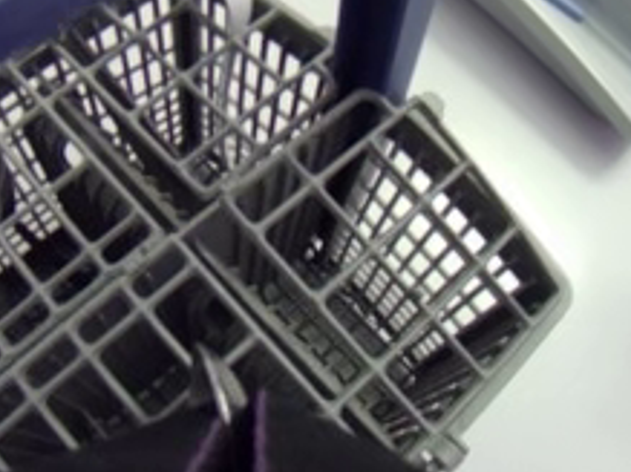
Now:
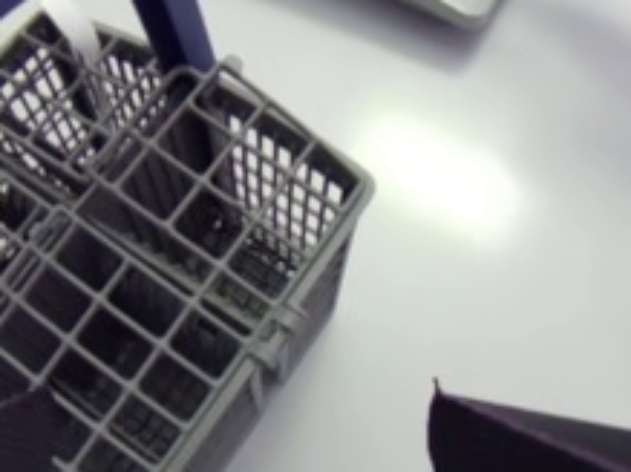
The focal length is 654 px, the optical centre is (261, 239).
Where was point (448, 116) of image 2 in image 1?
[578, 226]
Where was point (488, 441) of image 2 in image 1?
on the gripper
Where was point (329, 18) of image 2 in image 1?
[481, 70]
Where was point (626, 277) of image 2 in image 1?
out of view
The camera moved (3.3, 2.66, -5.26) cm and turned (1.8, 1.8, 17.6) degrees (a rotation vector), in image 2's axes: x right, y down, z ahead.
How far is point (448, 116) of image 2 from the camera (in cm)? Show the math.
Match in image 1: (578, 226)
Lens distortion: too large to triangulate
Depth ≈ 34.9 cm
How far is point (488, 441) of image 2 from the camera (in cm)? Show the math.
Match in image 1: it moves with the camera, so can't triangulate
Depth ≈ 8.2 cm
